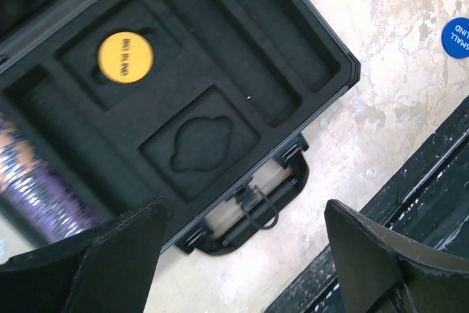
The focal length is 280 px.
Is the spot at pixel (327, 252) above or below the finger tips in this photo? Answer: The spot at pixel (327, 252) appears below the finger tips in the photo.
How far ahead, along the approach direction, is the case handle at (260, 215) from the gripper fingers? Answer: Projected onto the approach axis, the distance from the fingertips to the case handle at (260, 215) comes to 2.8 in.
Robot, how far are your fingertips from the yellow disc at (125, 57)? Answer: Measured from the fingertips, the yellow disc at (125, 57) is 8.1 in away.
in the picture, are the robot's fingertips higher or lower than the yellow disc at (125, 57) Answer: In the picture, the robot's fingertips appear lower than the yellow disc at (125, 57).
